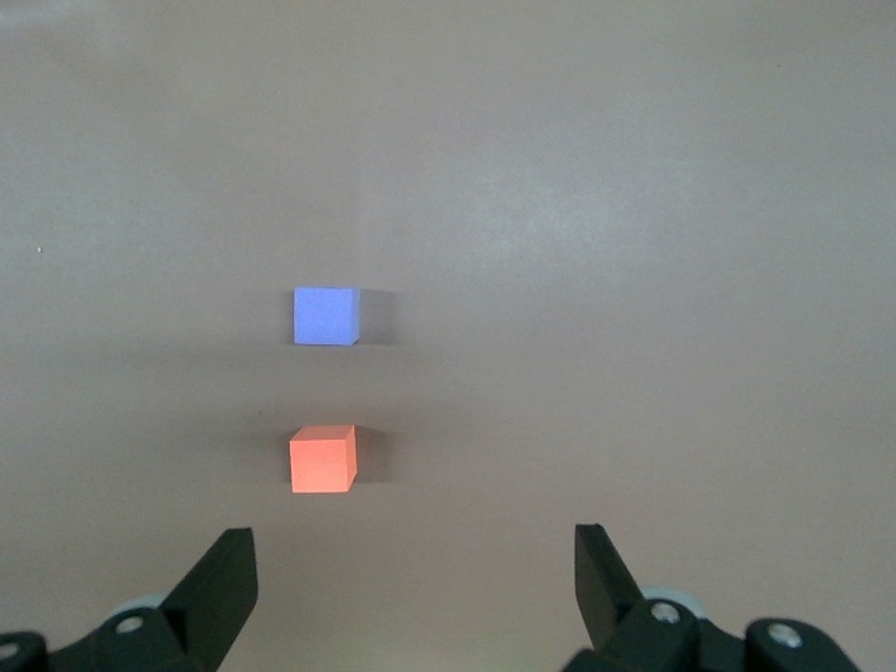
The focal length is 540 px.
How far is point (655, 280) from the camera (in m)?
0.630
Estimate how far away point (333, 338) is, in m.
0.579
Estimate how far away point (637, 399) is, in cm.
64.8
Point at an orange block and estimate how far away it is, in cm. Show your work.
Location: (324, 459)
Endpoints: (290, 459), (357, 459)
Apparent size = 357 - 290 = 67 px
Physical size ≈ 7.5 cm
Depth = focal length * physical size / apparent size = 540 * 7.5 / 67 = 60.4 cm
